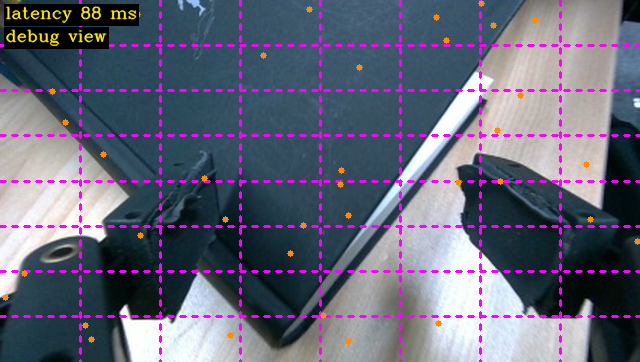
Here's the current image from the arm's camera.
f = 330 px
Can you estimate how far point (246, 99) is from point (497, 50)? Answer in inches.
6 inches
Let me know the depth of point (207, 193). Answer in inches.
4 inches
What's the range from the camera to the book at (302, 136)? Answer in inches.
4 inches
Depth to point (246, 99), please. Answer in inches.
4 inches
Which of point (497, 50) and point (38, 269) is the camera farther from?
point (497, 50)
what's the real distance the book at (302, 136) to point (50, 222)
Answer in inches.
5 inches
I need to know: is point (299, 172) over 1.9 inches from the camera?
yes
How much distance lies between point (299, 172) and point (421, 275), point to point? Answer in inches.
3 inches
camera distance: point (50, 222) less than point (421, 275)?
no
